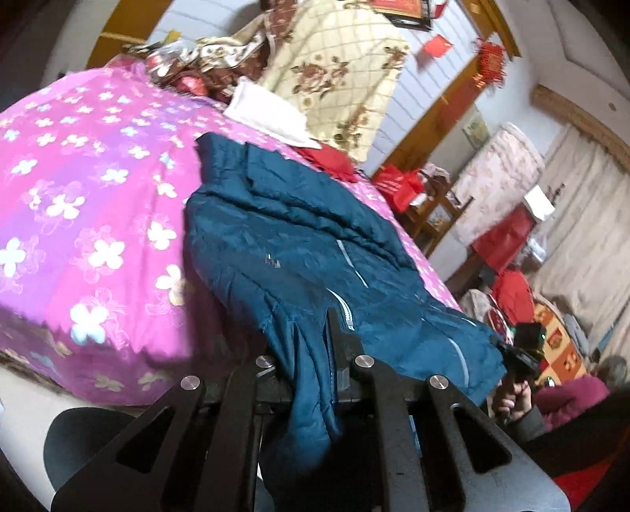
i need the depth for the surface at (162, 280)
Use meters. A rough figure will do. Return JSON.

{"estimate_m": 0.19}

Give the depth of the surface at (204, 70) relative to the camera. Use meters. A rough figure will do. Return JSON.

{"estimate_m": 0.72}

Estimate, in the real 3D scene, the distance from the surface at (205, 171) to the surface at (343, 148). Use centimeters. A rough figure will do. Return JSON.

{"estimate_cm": 106}

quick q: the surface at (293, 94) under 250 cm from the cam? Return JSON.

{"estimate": true}

